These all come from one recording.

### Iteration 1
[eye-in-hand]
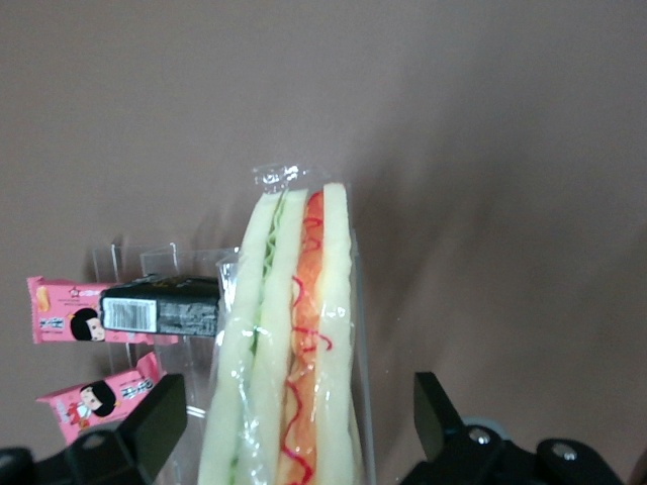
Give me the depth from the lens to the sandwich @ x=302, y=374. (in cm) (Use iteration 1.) 14.1

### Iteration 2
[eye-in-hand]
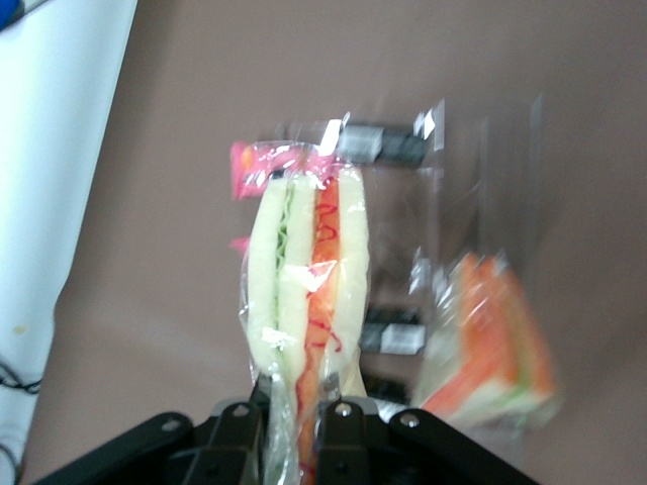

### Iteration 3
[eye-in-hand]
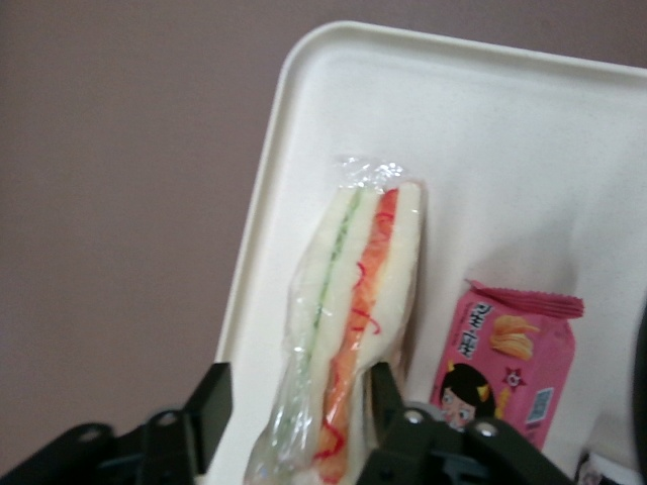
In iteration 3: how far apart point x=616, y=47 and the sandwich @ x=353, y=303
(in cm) 17.1
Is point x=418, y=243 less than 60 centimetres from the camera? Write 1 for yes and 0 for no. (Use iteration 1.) 1
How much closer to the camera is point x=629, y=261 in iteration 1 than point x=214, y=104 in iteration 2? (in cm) 13.5
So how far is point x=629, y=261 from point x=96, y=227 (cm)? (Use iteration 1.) 49.5
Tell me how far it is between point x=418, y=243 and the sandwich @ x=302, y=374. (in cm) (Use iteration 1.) 23.7
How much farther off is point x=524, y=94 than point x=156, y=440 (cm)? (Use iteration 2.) 32.5
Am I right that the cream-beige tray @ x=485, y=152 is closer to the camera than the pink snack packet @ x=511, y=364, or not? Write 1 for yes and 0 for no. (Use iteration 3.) 0
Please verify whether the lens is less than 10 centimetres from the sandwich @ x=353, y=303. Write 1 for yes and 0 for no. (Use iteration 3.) 0
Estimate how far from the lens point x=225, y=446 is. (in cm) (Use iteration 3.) 25.2
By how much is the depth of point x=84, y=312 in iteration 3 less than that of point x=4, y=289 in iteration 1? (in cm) 11.7
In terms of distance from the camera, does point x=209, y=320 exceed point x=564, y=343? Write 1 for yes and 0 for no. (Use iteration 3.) 1
